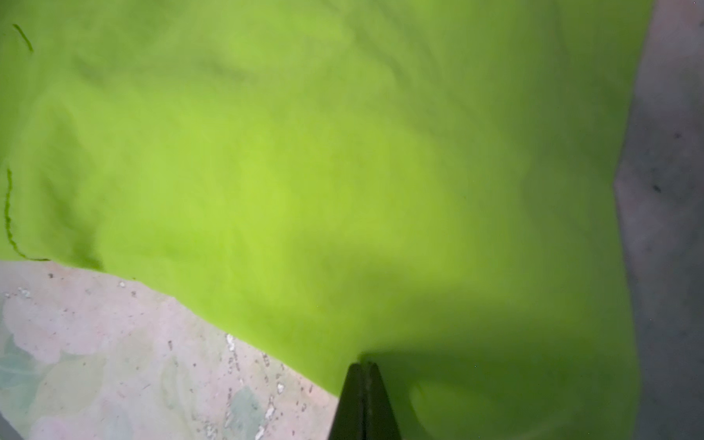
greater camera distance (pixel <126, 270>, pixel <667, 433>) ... Pixel <126, 270>.
